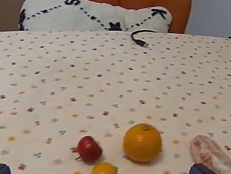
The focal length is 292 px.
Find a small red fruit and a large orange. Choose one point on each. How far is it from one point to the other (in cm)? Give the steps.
Small red fruit: at (88, 148), depth: about 27.2 cm
Large orange: at (142, 142), depth: about 27.6 cm
Difference across the image: about 5.2 cm
Depth difference = 27.6 - 27.2 = 0.4 cm
Straight-line distance = sqrt(difference across the image^2 + depth difference^2) = sqrt(5.2^2 + 0.4^2) = 5.2 cm
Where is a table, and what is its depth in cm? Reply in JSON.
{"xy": [34, 87], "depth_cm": 37.9}
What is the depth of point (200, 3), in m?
1.733
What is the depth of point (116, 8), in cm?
89.9
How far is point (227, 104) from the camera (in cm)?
40.0
